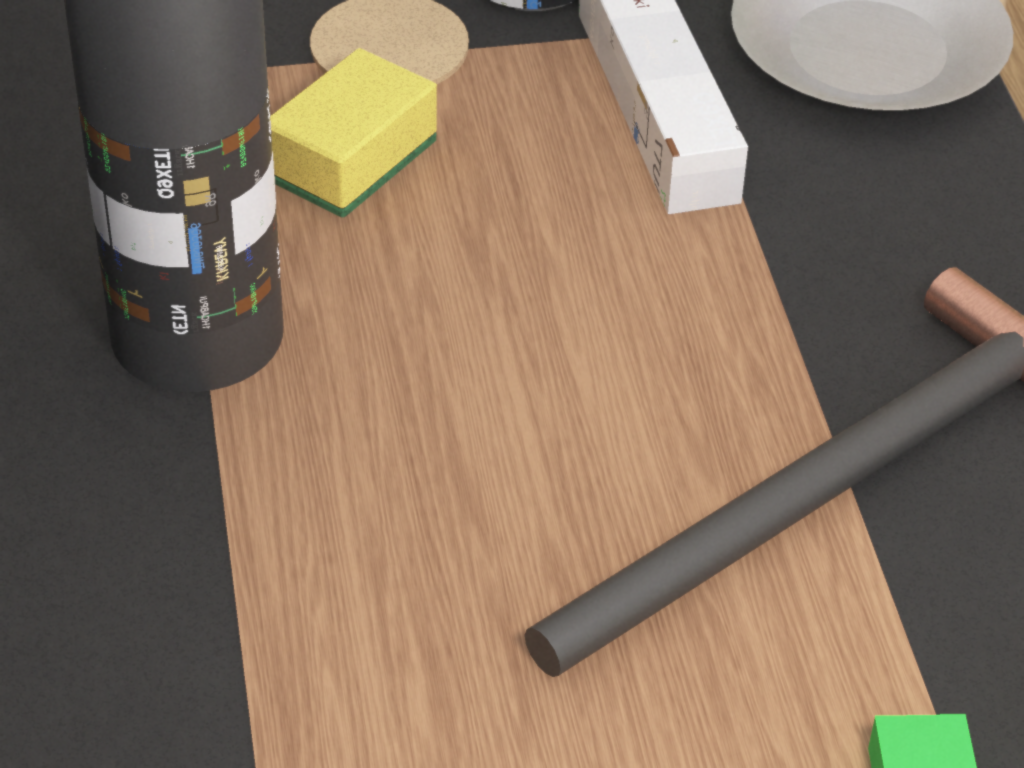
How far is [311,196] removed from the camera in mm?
1278

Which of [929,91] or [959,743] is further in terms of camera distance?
[929,91]

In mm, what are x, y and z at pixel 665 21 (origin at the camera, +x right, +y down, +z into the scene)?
(87, -204, 1337)

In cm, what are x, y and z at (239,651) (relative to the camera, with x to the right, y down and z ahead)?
(-12.2, 12.0, 106.4)

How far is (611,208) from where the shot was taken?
128.4cm

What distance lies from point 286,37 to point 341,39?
0.111 ft

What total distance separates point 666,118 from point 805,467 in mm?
248

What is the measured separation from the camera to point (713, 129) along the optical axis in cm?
126.9

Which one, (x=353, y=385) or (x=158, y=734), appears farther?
(x=353, y=385)

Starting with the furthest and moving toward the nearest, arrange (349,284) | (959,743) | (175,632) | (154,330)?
(349,284) → (154,330) → (175,632) → (959,743)

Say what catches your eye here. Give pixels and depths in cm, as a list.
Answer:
- sponge (352, 131): 126.2 cm
- box (669, 101): 128.5 cm

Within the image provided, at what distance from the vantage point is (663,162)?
1273 mm

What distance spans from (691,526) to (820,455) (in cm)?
7.6

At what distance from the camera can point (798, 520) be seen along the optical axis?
1.114 metres

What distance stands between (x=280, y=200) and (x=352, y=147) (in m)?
0.057

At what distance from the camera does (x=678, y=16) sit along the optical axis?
1340 millimetres

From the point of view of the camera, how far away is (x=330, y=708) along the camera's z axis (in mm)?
1041

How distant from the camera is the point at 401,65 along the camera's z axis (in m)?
1.364
